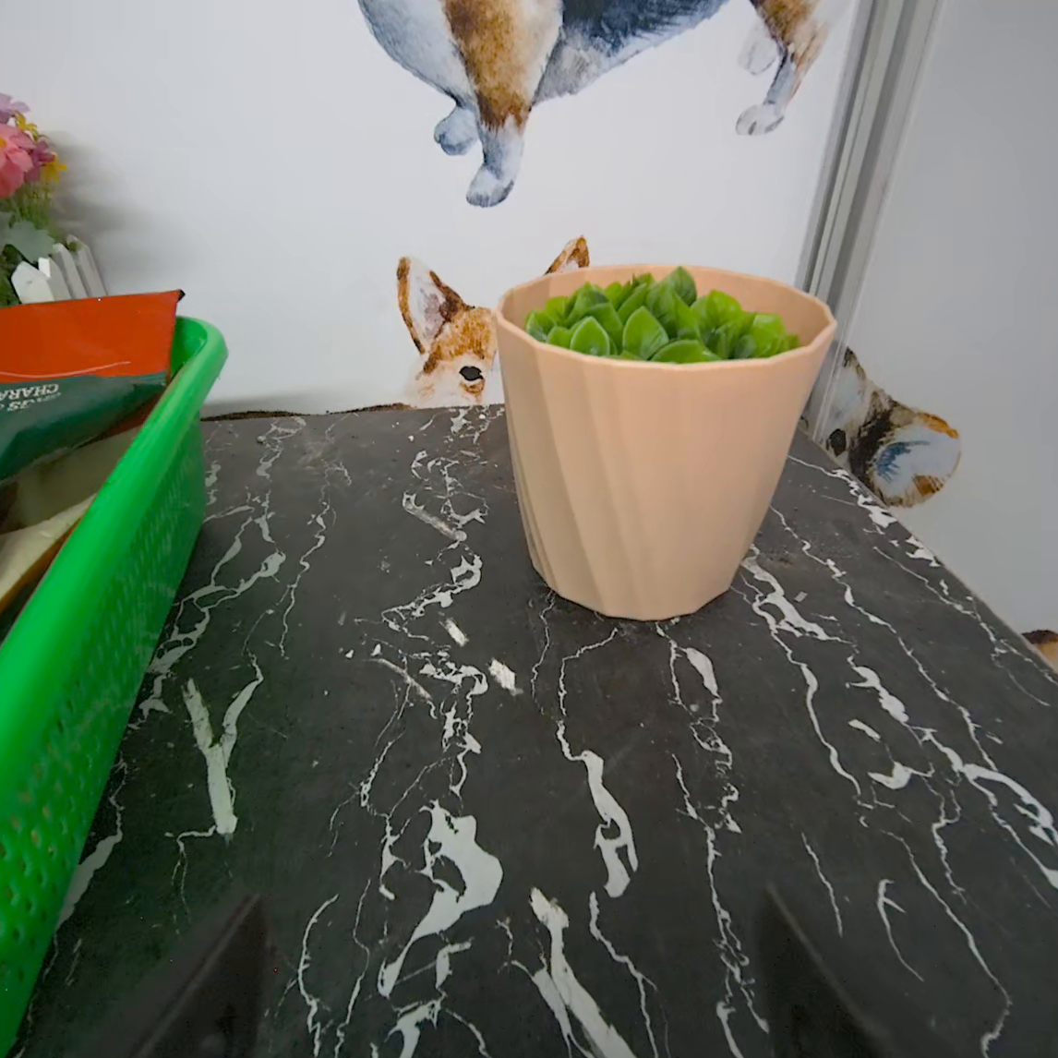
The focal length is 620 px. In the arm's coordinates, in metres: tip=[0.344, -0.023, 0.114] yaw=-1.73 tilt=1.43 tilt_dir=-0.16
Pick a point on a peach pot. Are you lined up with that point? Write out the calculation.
Peach pot: pixel (651, 480)
Spot straight below the gripper: below the image
Error right in the image ≈ 0.051 m
Error up in the image ≈ 0.162 m
Image right, in the arm's axes = (cos(yaw), sin(yaw)) = (cos(-1.73), sin(-1.73)) = (-0.159, -0.987)
Image up, in the arm's axes = (-sin(yaw), cos(yaw)) = (0.987, -0.159)
Move = error right × image right + error up × image up = 0.051 × (-0.159, -0.987) + 0.162 × (0.987, -0.159) = (0.152, -0.076) m
Goal = tip + move = (0.344, -0.023) + (0.152, -0.076) = (0.496, -0.099) m
Length of the move = √(0.152² + (-0.076)²) = 0.170 m
Lined up (within 0.02 m)? 0.170 ≥ 0.02, so no
